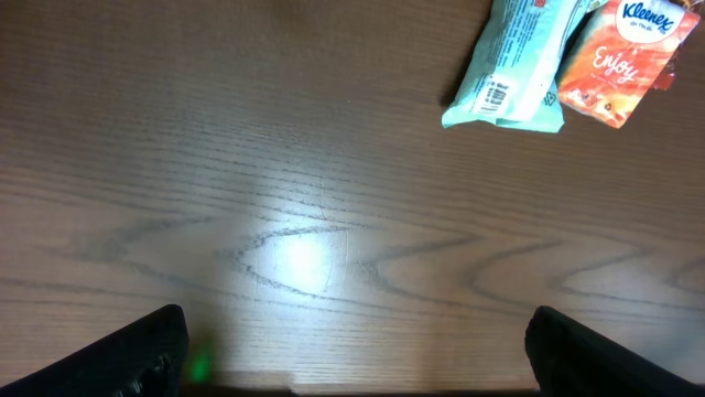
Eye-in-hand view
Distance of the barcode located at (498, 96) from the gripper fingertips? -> 0.188 m
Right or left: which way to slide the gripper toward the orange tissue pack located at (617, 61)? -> right
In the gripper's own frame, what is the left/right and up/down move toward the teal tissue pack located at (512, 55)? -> right 0.095 m, up 0.056 m
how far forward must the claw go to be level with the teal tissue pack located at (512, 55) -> 0.159 m
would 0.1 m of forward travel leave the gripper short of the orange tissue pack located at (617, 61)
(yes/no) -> yes
